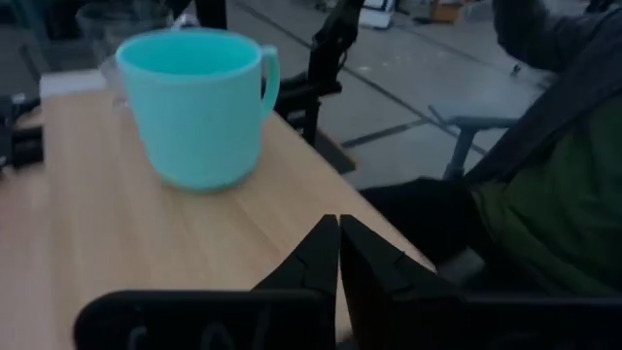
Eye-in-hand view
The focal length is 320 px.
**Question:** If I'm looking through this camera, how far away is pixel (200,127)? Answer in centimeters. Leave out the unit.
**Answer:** 19.8

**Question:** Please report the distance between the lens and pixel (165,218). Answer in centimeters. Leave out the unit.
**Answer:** 21.8

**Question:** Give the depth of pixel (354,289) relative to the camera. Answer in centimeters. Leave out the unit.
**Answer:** 8.2

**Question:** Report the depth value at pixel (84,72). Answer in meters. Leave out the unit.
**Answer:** 0.371

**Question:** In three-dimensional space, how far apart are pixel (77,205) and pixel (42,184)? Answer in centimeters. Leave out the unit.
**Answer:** 29.2

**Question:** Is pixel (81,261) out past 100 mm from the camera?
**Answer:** Yes.

